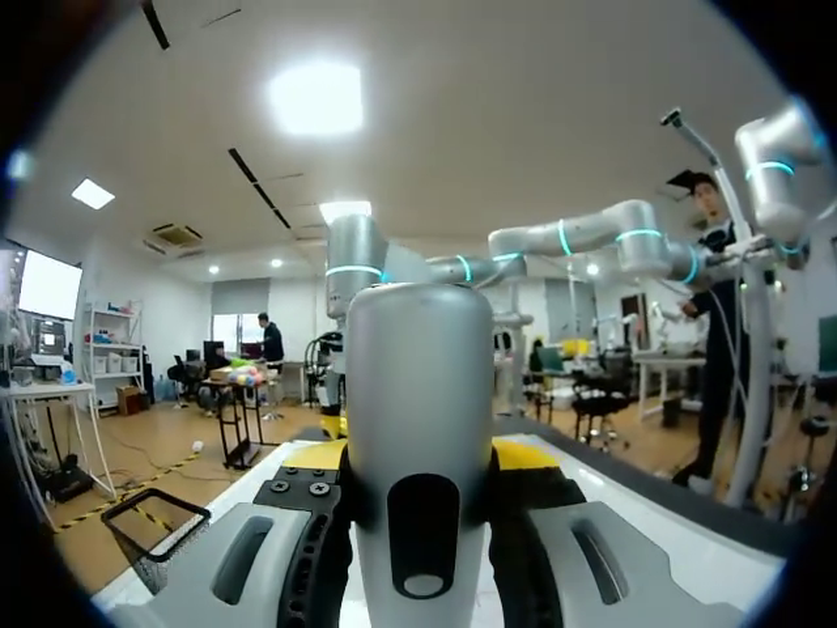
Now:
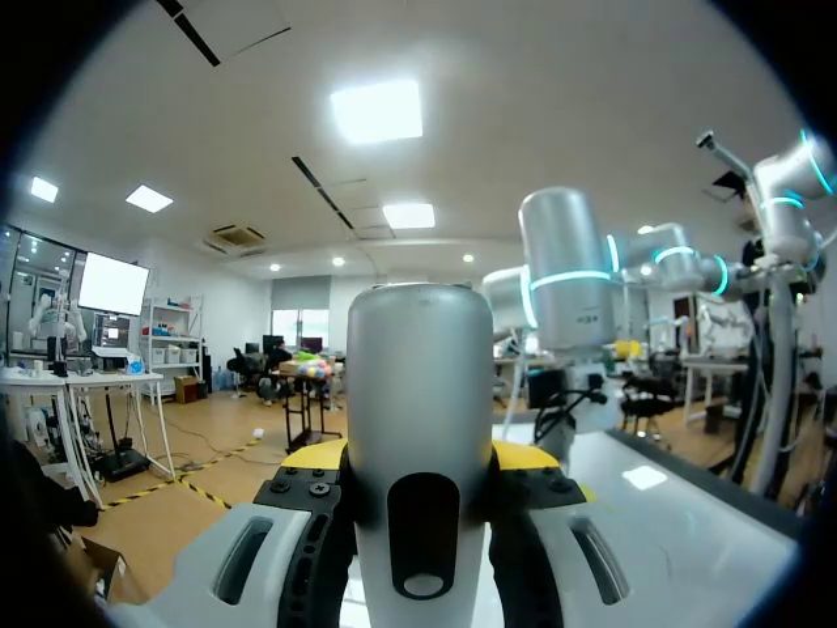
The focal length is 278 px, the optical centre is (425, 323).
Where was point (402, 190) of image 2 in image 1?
[339, 185]
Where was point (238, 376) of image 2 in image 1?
[180, 385]
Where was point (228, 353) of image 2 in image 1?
[169, 361]
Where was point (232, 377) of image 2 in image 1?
[173, 386]
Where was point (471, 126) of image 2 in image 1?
[413, 116]
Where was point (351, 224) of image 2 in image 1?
[287, 223]
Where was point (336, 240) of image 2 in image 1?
[274, 239]
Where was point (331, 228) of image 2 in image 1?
[268, 227]
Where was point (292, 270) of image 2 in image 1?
[231, 272]
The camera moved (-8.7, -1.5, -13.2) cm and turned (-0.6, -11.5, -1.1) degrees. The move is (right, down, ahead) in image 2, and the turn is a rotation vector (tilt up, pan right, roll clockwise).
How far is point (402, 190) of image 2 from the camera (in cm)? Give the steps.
In image 1: (339, 185)
Lens distortion: too large to triangulate
Estimated depth ≈ 274.5 cm
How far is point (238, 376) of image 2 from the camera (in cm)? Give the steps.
In image 1: (180, 385)
Lens distortion: too large to triangulate
Estimated depth ≈ 436.6 cm
